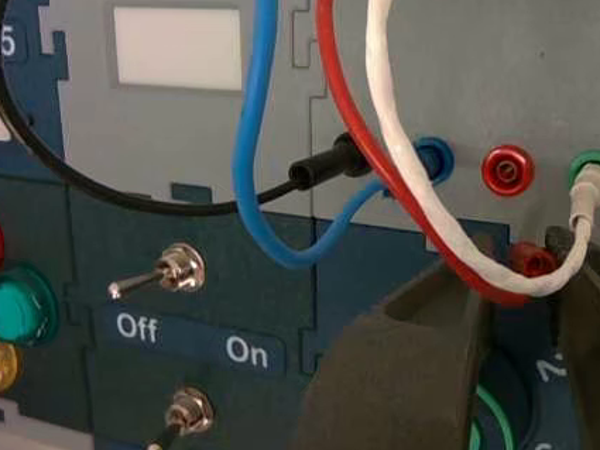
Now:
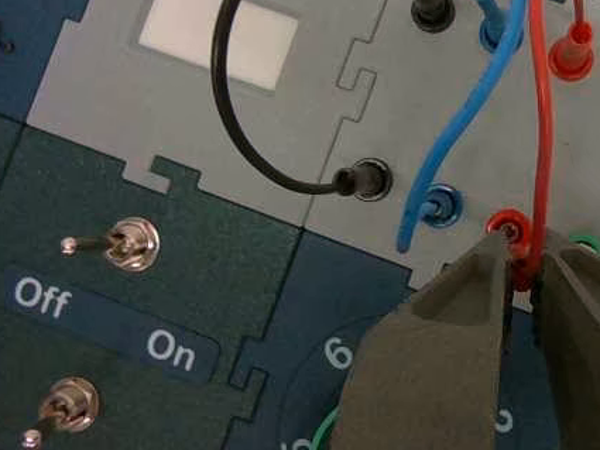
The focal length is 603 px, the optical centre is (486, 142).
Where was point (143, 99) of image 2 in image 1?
[141, 134]
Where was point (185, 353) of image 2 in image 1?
[258, 352]
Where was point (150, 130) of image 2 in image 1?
[158, 162]
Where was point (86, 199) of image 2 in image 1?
[135, 237]
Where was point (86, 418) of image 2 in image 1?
[205, 419]
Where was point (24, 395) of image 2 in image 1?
[157, 408]
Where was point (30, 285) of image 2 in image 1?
[126, 320]
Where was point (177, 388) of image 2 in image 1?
[263, 383]
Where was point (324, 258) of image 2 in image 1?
[339, 242]
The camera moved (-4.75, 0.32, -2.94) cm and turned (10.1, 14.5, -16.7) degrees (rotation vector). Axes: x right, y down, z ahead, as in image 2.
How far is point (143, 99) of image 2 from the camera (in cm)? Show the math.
Same point in image 1: (141, 134)
Lens distortion: small
With the camera's turn undone = (141, 134) rotated by (-10.1, -14.5, 16.7) degrees = (-93, 104)
Parallax in x = -93 - 143 = -236 px
Pixels from centre = -93 - 486 = -579 px
Depth = (focal length × move right - pixels from centre × move ahead) / parallax = (603 × (-4.75) - (-579) × (-2.94)) / (-236) = (-2864.25 - 1702.26) / (-236) = -4566.51 / (-236) = 19.3 cm
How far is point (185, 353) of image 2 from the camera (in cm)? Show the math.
Same point in image 1: (258, 352)
Lens distortion: small
With the camera's turn undone = (258, 352) rotated by (-10.1, -14.5, 16.7) degrees = (-52, 405)
Parallax in x = -52 - 185 = -237 px
Pixels from centre = -52 - 486 = -538 px
Depth = (focal length × move right - pixels from centre × move ahead) / parallax = (603 × (-4.75) - (-538) × (-2.94)) / (-237) = (-2864.25 - 1581.72) / (-237) = -4445.97 / (-237) = 18.8 cm
